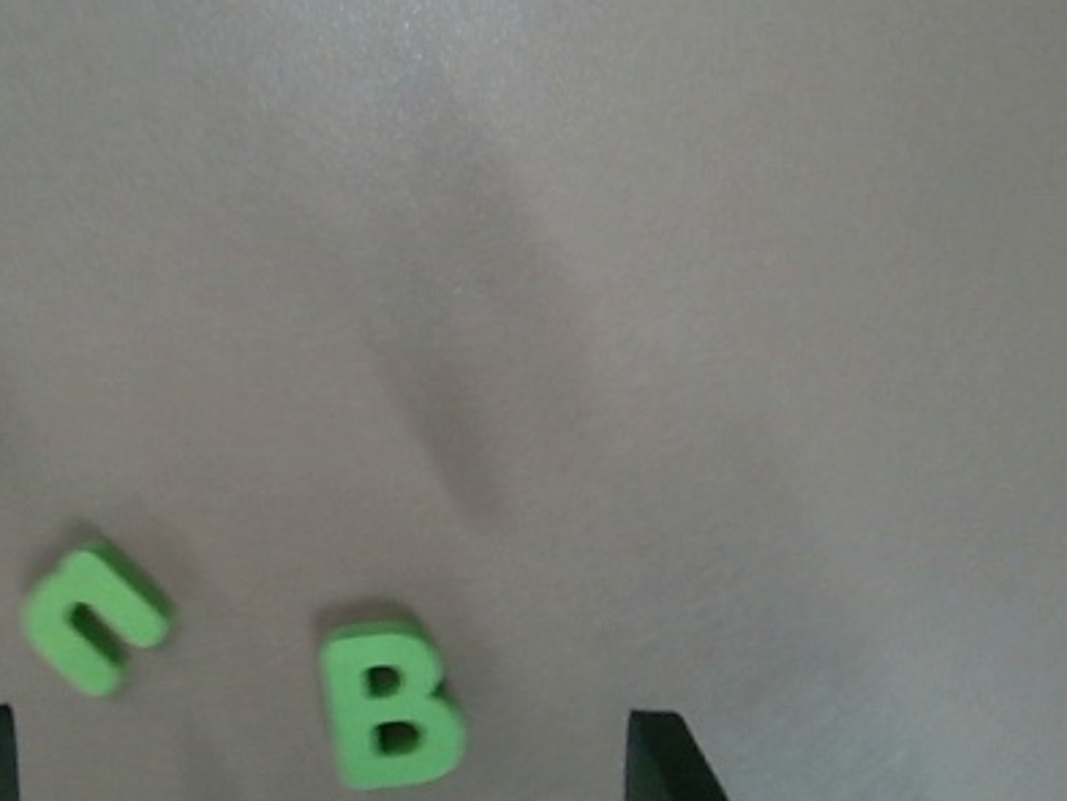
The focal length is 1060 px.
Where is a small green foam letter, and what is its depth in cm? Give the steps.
Location: (398, 734)
Endpoints: (380, 623), (407, 784)
Apparent size = √((407 - 380)² + (784 - 623)²) = 163 px
Real size ≈ 3.3 cm
Depth = focal length × real size / apparent size = 1060 × 3.3 / 163 = 21.5 cm
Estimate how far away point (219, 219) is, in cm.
20.2
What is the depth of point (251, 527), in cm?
20.9
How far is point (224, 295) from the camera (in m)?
0.20
